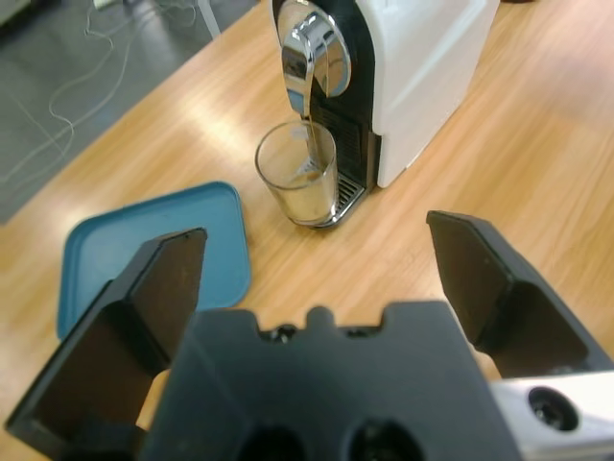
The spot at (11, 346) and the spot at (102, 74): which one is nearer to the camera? The spot at (11, 346)
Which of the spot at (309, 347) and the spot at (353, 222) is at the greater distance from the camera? The spot at (353, 222)
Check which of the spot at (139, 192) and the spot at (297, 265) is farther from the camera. The spot at (139, 192)
